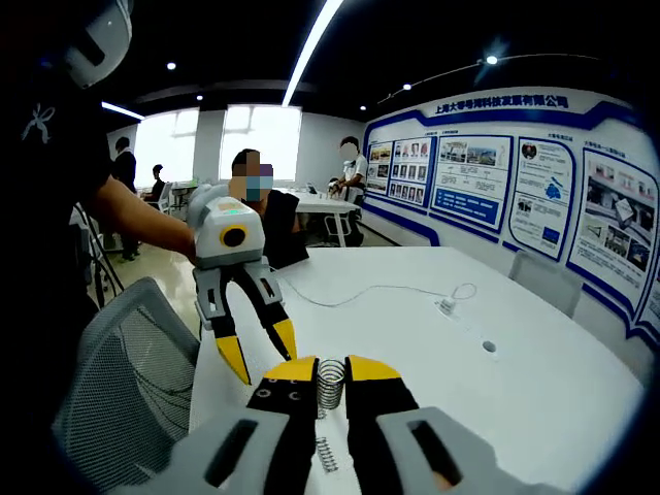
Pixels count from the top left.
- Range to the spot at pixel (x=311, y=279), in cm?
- 65 centimeters
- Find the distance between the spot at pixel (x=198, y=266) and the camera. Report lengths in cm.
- 20 centimeters
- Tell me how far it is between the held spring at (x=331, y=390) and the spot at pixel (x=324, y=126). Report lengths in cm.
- 504 centimeters
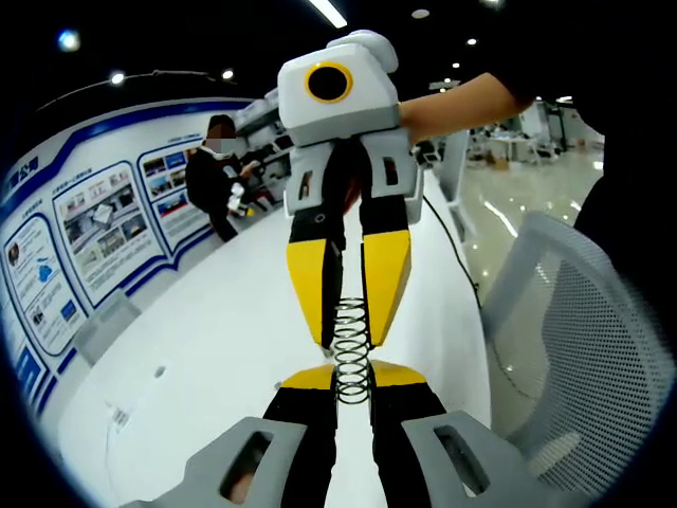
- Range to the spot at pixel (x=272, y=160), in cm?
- 230 centimeters
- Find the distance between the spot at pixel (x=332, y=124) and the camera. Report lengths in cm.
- 13 centimeters
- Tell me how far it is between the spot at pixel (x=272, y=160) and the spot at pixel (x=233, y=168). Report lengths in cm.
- 95 centimeters
